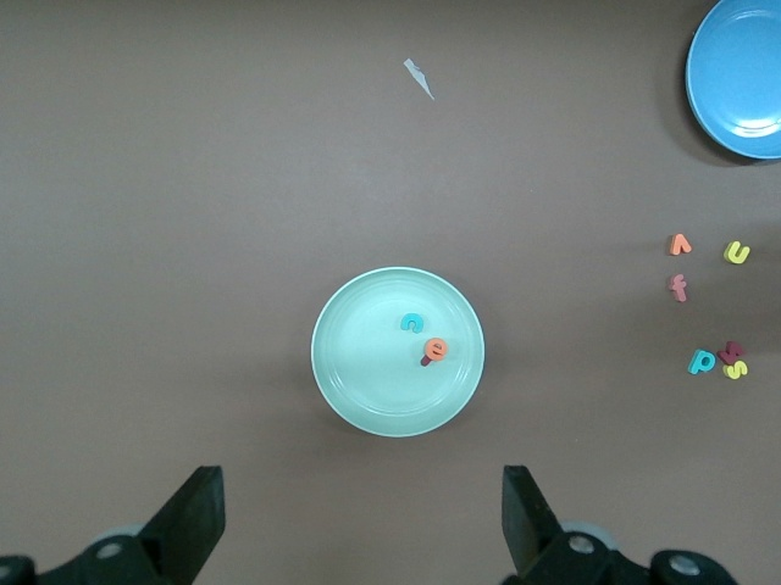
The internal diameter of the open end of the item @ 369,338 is 7.3 in.
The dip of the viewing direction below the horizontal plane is 86°.
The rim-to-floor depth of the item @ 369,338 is 0.8 in.
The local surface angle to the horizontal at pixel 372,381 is 2°.
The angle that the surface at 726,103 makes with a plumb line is 87°.
